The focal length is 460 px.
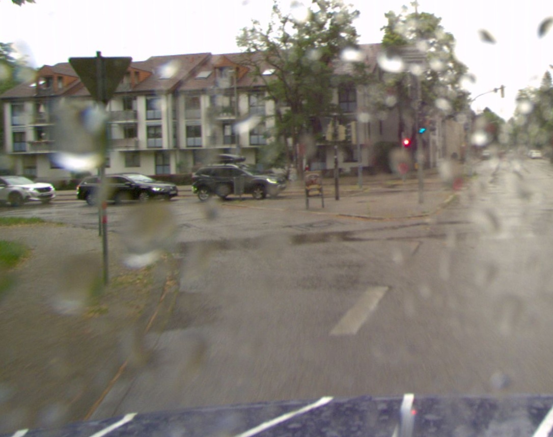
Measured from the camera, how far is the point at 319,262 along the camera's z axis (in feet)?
27.0

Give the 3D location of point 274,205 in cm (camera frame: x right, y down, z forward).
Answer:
(10, -52, 1906)

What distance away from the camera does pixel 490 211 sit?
480 inches

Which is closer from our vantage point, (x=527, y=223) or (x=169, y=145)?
(x=527, y=223)

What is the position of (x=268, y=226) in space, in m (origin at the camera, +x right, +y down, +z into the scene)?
(-0.09, 0.20, 13.74)

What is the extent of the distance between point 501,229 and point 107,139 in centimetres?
4653

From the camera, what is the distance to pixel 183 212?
65.2 feet

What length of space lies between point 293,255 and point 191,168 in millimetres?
40492

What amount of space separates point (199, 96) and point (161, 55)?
11019 millimetres

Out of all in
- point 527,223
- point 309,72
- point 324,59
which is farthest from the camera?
point 324,59

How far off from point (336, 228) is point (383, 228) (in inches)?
53.0

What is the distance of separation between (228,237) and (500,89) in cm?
2265

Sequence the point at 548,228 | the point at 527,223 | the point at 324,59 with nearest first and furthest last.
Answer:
the point at 548,228 → the point at 527,223 → the point at 324,59

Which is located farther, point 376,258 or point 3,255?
point 3,255

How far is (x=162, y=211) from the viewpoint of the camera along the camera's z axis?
2078cm

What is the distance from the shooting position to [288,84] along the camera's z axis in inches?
1426

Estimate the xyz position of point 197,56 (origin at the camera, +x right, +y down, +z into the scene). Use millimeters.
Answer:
(-7789, -17252, 52127)

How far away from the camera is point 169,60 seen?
53152 millimetres

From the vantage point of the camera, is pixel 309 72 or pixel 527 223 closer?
pixel 527 223

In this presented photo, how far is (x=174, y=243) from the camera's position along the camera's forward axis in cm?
1236

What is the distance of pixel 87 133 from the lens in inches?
2101

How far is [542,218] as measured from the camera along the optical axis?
10.0 m

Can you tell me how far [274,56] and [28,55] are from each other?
4845 cm
